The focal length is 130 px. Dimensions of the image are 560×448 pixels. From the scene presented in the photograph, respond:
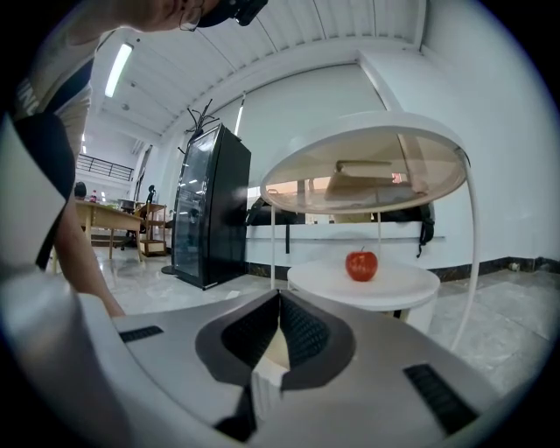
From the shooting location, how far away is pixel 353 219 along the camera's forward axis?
2.601ft

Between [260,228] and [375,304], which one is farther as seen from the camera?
[260,228]

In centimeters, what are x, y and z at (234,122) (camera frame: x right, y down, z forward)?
(-68.4, -148.5, 159.1)

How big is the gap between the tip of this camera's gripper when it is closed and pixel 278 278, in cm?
88.7

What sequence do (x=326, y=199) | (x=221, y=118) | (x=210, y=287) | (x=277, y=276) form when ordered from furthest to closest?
(x=221, y=118)
(x=277, y=276)
(x=210, y=287)
(x=326, y=199)

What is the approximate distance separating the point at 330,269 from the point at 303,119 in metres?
1.455

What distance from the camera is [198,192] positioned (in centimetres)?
73.3

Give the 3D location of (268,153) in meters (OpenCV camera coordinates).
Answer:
(-0.143, -0.735, 1.284)

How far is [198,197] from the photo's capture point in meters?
0.729

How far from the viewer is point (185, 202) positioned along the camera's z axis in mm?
784

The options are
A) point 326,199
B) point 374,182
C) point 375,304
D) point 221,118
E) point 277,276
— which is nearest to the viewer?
point 375,304

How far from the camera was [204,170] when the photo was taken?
2.415 feet

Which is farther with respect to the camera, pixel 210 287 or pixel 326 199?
pixel 210 287

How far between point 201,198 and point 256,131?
3.868 ft

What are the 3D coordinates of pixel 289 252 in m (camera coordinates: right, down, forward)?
(0.049, 0.191, 0.868)

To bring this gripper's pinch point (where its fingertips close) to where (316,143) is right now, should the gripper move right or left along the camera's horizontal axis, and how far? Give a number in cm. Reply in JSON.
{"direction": "right", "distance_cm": 5.3}

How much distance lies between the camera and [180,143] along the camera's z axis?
2.316 metres

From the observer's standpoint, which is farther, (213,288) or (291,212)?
(291,212)

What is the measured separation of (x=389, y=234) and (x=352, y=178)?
0.596m

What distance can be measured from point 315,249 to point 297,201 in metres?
0.447

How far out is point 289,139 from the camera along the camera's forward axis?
47.38 inches

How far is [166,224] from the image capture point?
5.745ft

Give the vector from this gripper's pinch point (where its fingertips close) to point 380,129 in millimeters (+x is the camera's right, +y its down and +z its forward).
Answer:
(123, -165, 8)

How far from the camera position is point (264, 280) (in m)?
0.911

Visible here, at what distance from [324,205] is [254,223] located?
2.037 ft

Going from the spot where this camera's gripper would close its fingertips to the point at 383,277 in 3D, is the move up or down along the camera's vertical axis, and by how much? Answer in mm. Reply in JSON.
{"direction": "down", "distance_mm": 87}

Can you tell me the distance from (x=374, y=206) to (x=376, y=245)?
0.932 ft
